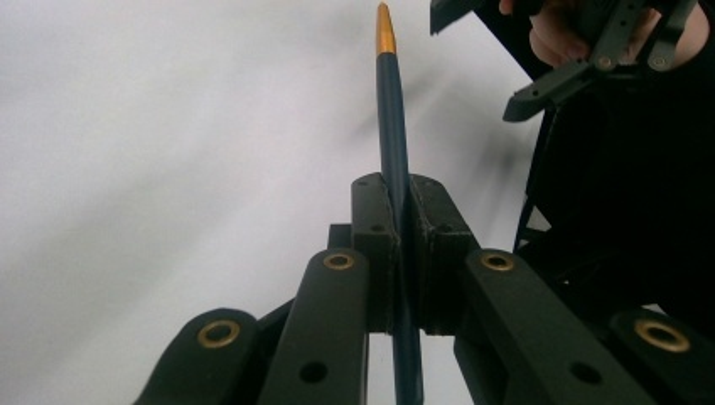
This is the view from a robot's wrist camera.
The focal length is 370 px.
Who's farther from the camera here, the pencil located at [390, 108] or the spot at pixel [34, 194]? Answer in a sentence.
Of the pencil located at [390, 108] and the spot at pixel [34, 194], the one with the larger depth is the spot at pixel [34, 194].
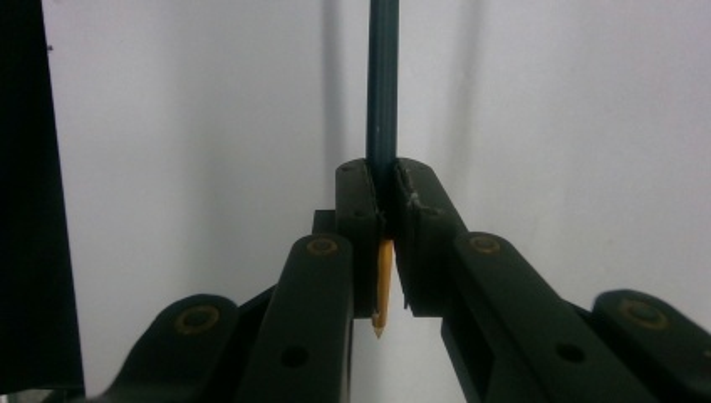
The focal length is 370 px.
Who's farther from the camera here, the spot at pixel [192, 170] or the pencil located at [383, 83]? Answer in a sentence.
Of the spot at pixel [192, 170] and the pencil located at [383, 83], the one with the larger depth is the spot at pixel [192, 170].
